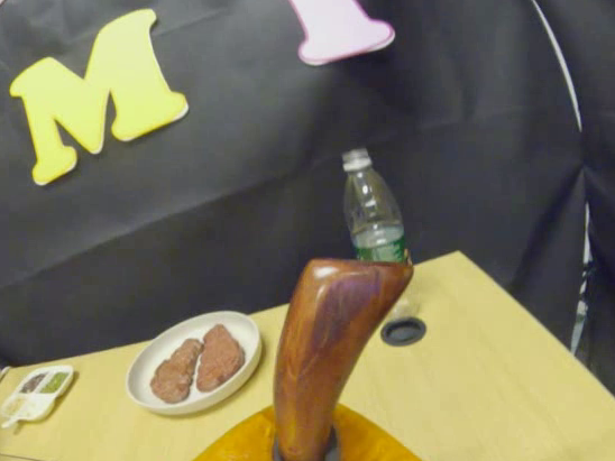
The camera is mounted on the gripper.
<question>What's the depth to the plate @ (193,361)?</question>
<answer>The depth is 436 mm.</answer>
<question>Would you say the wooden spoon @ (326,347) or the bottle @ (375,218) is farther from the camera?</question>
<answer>The bottle is more distant.</answer>
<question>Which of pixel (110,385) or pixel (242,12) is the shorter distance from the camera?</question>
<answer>Pixel (110,385).</answer>
